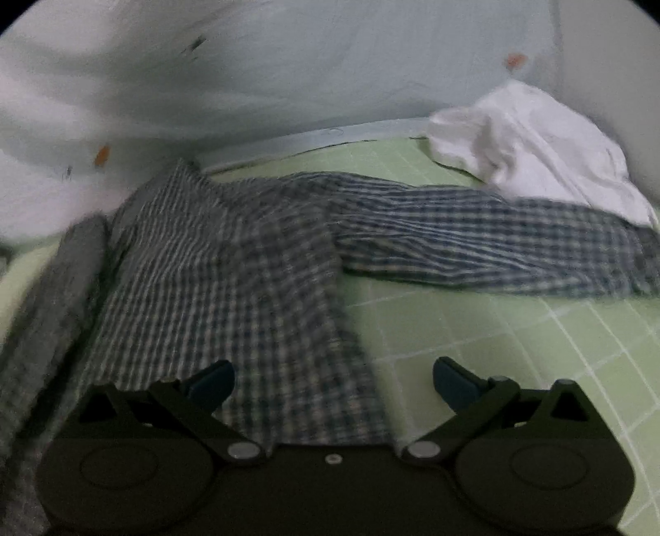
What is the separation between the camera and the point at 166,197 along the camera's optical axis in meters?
0.354

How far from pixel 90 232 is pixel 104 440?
1.213 feet

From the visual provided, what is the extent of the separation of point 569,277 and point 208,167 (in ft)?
1.783

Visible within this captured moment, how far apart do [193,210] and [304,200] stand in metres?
0.141

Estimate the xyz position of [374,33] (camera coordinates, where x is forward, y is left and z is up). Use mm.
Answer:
(375, -66, 419)

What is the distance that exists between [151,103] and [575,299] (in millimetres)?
620

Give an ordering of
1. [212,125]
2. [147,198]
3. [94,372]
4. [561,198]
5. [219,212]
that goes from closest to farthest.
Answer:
[94,372] → [561,198] → [219,212] → [147,198] → [212,125]

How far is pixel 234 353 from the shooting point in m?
0.179

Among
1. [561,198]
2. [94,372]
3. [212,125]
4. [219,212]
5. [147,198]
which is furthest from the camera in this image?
[212,125]

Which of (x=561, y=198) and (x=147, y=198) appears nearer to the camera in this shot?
(x=561, y=198)

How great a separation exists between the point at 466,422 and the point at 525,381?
0.100m

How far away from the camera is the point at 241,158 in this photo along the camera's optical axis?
0.490 meters

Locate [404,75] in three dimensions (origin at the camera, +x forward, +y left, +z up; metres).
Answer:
(0.439, -0.123, 0.373)

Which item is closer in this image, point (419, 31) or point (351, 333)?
point (351, 333)

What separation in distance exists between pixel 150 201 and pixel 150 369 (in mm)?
276

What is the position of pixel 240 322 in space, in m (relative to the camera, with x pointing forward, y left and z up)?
(0.199, 0.064, -0.024)

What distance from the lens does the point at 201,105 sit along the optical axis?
0.414m

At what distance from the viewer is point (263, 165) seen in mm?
476

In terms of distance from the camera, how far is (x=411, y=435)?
0.416 ft

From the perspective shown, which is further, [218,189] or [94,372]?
[218,189]

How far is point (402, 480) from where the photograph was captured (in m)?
0.047

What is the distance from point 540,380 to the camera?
5.21 inches

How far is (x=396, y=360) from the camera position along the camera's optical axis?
161 millimetres
